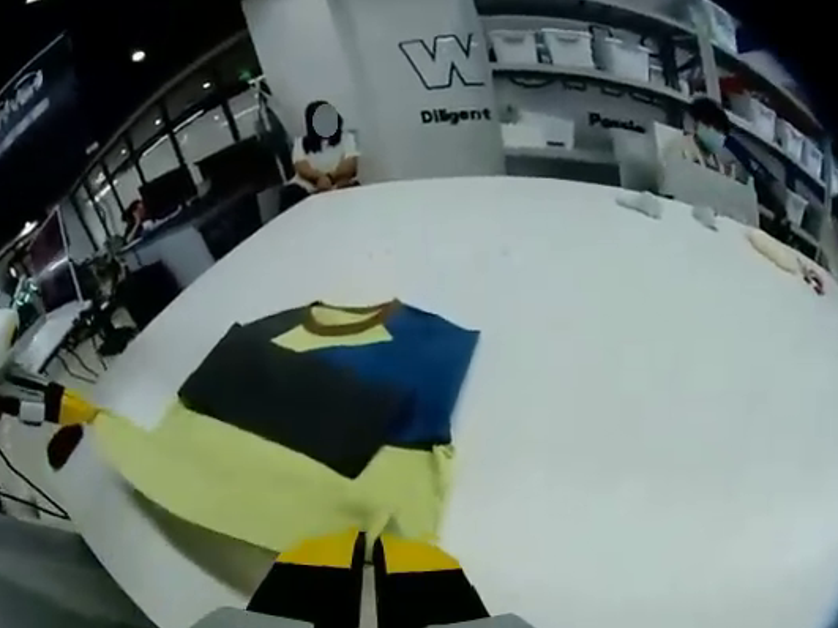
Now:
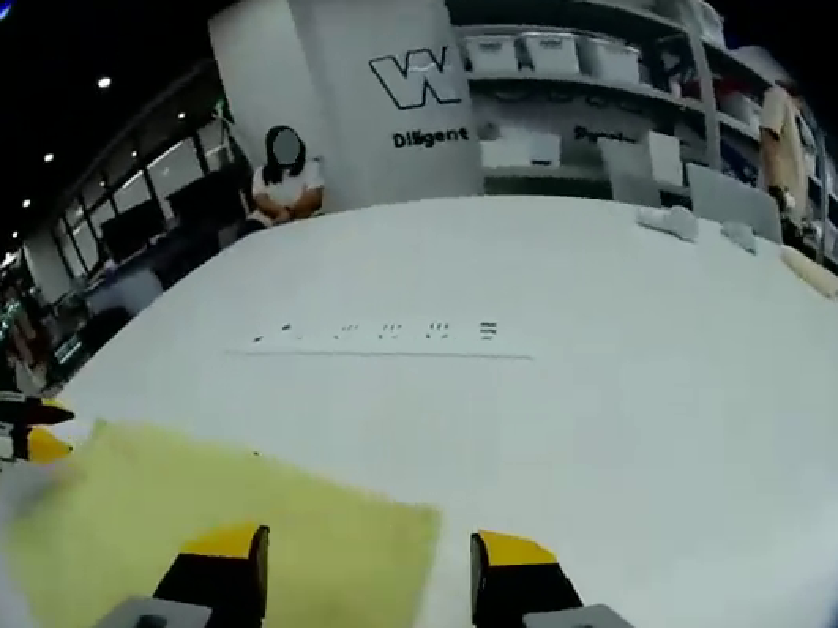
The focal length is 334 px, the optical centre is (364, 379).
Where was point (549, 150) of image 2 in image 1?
[564, 133]
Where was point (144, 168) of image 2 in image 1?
[170, 134]
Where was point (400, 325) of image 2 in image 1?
[459, 252]
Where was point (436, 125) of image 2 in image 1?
[461, 105]
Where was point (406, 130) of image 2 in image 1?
[433, 108]
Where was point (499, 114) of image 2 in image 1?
[519, 98]
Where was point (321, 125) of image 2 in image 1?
[355, 100]
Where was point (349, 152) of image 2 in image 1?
[379, 125]
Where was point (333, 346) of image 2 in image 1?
[423, 260]
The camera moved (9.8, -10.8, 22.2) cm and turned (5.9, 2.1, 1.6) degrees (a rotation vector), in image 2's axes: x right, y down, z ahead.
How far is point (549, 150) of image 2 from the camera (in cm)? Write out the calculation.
Match in image 1: (564, 133)
Lens distortion: too large to triangulate
Depth by eye ≈ 135.2 cm
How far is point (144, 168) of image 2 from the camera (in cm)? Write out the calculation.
Match in image 1: (170, 134)
Lens distortion: too large to triangulate
Depth by eye ≈ 277.2 cm
